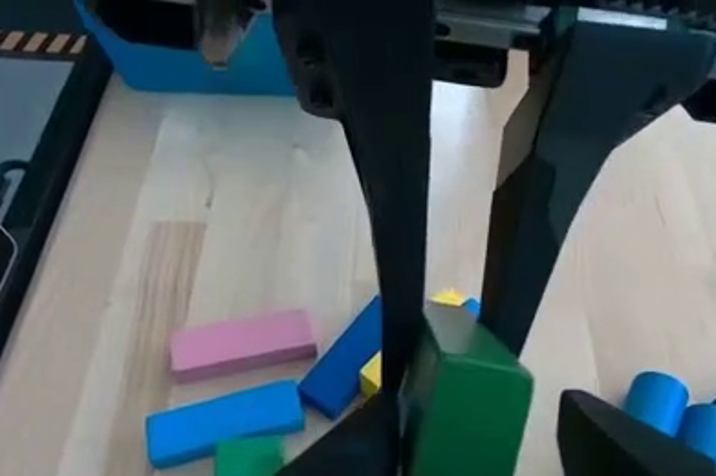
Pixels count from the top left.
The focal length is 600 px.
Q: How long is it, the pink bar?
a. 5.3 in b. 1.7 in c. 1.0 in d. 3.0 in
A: d
